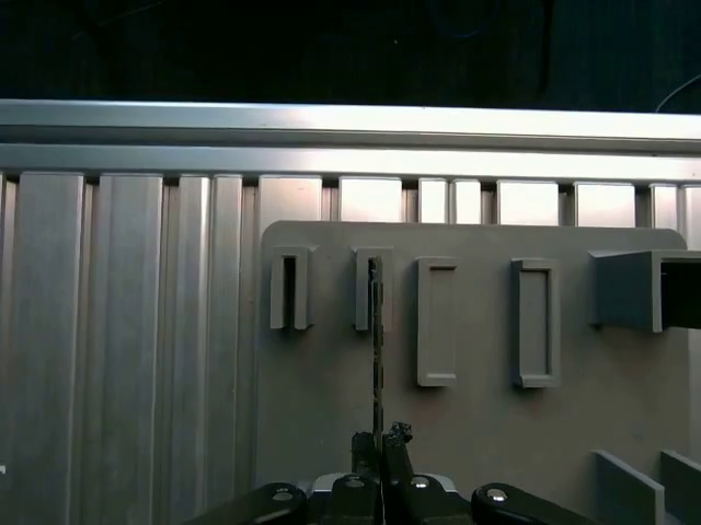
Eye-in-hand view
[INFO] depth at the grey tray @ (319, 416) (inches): 8.1
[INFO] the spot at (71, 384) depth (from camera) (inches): 8.1
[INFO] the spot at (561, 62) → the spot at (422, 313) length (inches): 45.4
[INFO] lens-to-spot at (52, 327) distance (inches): 8.2
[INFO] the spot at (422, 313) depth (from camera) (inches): 7.8
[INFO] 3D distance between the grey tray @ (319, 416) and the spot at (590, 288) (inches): 5.7
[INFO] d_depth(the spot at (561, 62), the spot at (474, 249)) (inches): 34.4
